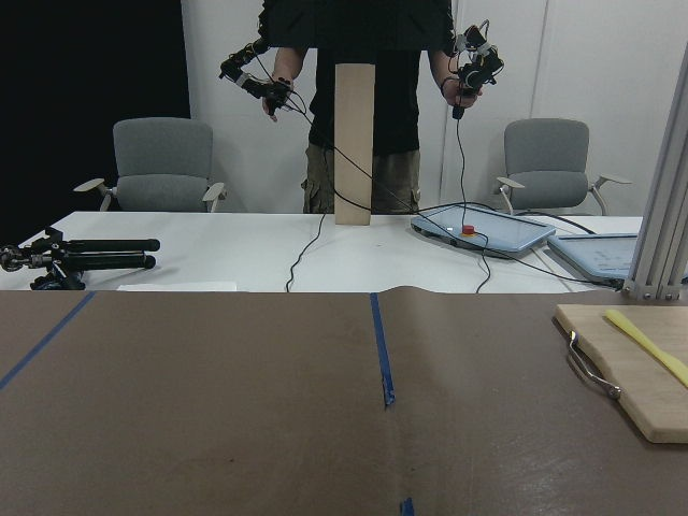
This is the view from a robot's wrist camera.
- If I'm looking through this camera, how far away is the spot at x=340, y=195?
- ~1.286 m.
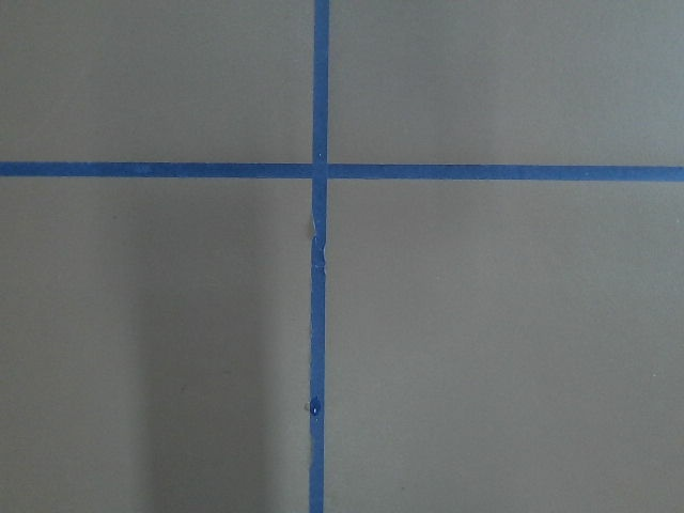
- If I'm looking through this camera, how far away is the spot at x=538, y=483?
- ~0.342 m.
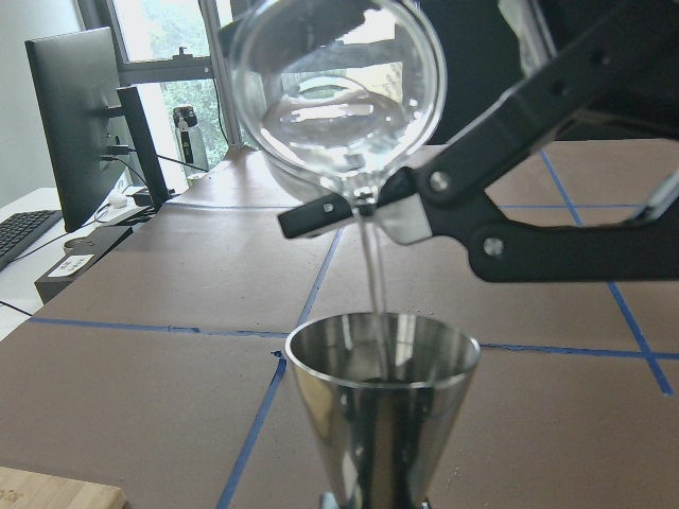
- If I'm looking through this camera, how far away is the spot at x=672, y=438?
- ~0.437 m.
